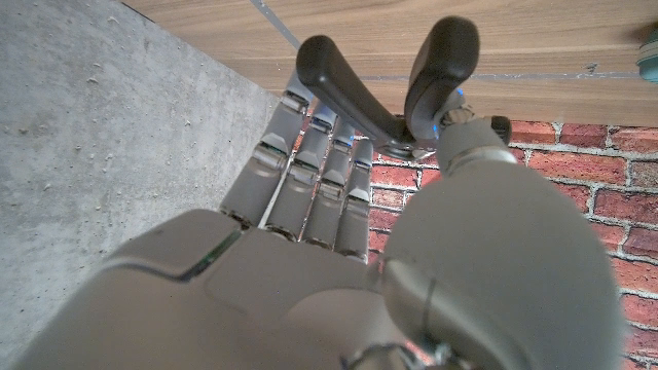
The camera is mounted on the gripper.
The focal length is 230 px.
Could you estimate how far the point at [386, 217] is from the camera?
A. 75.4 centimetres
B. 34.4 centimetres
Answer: A
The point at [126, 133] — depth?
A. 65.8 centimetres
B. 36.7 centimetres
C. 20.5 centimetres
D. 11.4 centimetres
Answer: B
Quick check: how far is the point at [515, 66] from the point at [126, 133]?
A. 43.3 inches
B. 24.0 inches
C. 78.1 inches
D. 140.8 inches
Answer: B
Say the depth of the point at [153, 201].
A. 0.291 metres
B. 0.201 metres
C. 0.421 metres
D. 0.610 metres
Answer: C
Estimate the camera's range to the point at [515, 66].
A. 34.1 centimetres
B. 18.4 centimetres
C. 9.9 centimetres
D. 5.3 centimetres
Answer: A
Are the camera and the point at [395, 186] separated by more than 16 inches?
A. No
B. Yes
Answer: B
